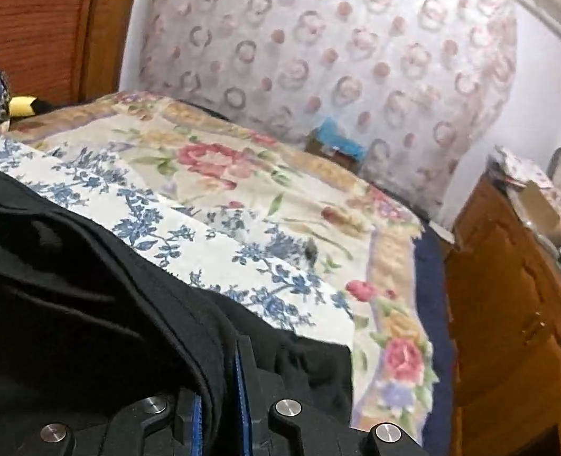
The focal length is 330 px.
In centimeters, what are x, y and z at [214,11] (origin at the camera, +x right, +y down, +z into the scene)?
(-33.9, -138.9, 171.1)

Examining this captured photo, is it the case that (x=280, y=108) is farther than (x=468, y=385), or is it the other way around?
(x=280, y=108)

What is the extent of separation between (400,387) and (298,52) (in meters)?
1.814

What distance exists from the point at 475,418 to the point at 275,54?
2104mm

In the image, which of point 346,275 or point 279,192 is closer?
point 346,275

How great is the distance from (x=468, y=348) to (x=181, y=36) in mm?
2417

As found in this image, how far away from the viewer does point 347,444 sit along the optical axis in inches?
2.45

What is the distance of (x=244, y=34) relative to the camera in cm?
176.0

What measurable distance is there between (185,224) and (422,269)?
2.958ft

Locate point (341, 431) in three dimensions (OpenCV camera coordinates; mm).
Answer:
(17, 48, 66)

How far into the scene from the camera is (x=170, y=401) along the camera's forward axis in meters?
0.072

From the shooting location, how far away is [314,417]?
67mm

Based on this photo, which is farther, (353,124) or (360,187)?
(353,124)

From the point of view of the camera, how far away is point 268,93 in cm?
192.1

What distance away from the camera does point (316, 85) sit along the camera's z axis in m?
1.840

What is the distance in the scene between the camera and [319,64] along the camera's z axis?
1774 millimetres

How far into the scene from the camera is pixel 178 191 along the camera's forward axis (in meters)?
0.826

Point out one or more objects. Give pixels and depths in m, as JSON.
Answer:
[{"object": "patterned curtain", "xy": [332, 30], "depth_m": 1.652}]
